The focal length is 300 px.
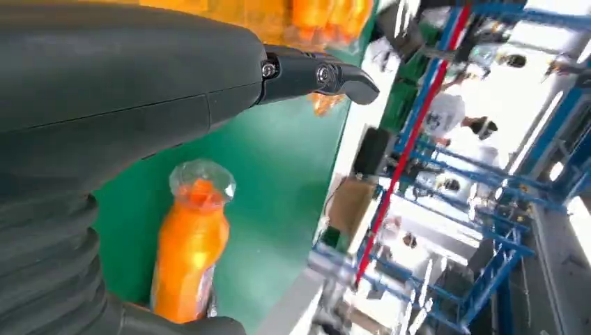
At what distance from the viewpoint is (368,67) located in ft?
2.92

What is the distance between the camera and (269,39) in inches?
16.17
